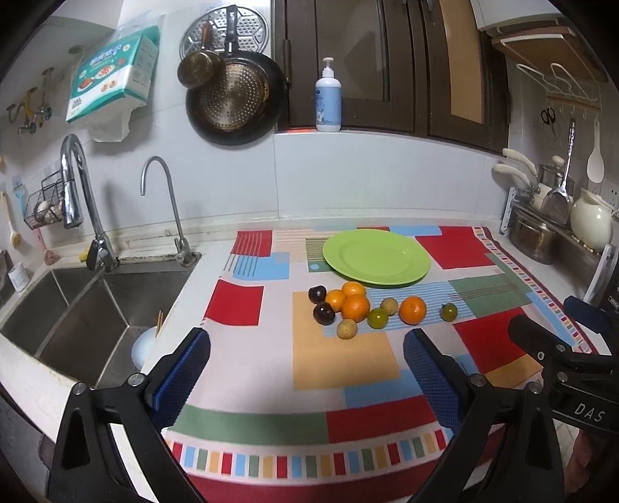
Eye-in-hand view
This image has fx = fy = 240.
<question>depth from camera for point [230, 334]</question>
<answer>Around 12.1in</answer>
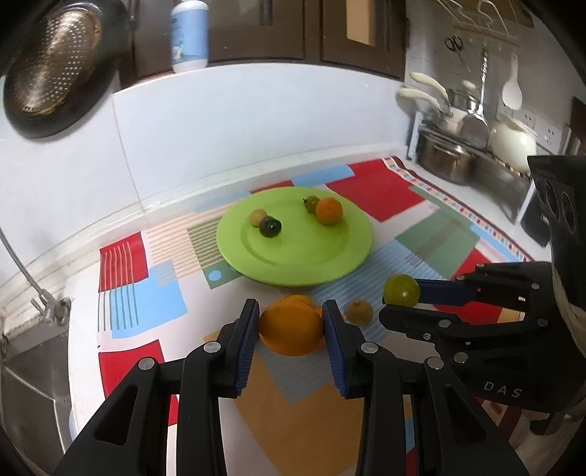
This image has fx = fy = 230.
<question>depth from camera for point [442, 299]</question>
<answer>Around 5.2in</answer>
